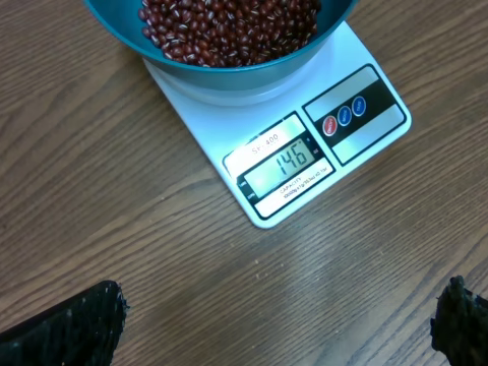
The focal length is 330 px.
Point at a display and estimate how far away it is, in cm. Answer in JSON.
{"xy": [275, 172], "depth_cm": 24.6}
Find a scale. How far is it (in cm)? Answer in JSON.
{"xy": [288, 133], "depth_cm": 24.9}
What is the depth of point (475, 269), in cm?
26.4
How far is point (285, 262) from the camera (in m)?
0.254
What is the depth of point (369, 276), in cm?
25.7
